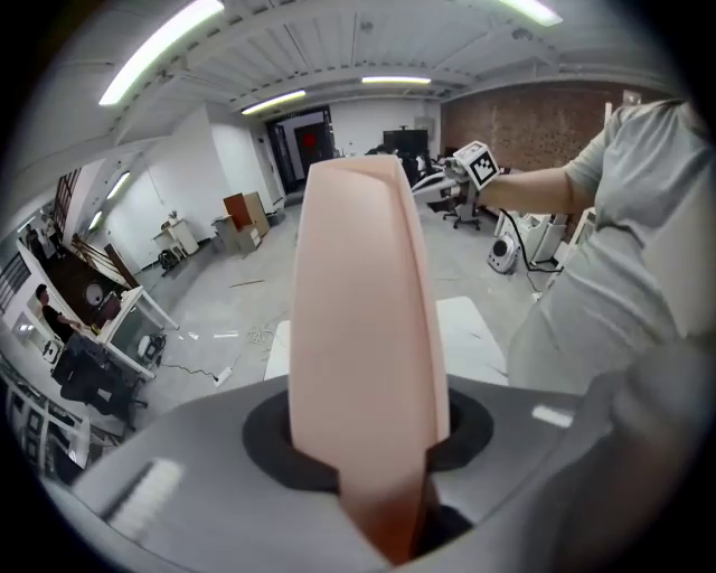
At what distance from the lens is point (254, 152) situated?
9.707 ft

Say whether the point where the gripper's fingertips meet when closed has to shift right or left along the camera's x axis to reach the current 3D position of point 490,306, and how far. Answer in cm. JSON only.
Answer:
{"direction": "right", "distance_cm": 126.8}

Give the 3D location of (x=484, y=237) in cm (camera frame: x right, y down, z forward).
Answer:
(196.6, -76.4, 233.1)

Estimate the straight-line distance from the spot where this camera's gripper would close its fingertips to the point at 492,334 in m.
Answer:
1.658

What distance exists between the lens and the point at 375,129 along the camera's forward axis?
3.732 metres

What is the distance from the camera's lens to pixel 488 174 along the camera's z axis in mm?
252

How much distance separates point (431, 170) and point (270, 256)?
3.846 metres

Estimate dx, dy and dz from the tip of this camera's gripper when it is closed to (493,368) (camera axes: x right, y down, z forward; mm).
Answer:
(362, 184, 268)

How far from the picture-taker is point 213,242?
2953 millimetres

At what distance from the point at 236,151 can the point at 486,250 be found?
4807mm

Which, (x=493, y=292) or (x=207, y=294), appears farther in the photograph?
(x=207, y=294)

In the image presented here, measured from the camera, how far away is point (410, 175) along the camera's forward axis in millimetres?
2348

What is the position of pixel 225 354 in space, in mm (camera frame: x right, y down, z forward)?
(-1355, 683, 1323)

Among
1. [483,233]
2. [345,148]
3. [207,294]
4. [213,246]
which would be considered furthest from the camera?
[345,148]

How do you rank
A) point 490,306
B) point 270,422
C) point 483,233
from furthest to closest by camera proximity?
point 483,233 > point 490,306 > point 270,422

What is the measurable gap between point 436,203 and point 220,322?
233.1cm

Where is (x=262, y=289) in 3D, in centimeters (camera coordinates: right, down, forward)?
(-129.3, 5.5, 198.0)

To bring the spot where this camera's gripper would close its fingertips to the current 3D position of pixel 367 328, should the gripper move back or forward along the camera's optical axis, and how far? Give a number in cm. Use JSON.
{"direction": "back", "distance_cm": 5.1}

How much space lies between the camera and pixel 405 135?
3.727 m

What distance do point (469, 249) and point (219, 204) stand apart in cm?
443.4

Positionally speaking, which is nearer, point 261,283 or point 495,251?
point 495,251

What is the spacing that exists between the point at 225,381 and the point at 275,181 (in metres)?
5.203

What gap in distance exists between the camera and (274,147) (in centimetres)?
389.9

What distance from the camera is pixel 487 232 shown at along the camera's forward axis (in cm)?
245.1

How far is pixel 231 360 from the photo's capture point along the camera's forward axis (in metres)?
1.272

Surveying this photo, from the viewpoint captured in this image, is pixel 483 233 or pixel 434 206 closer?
pixel 434 206

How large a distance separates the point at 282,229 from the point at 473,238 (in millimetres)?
3633
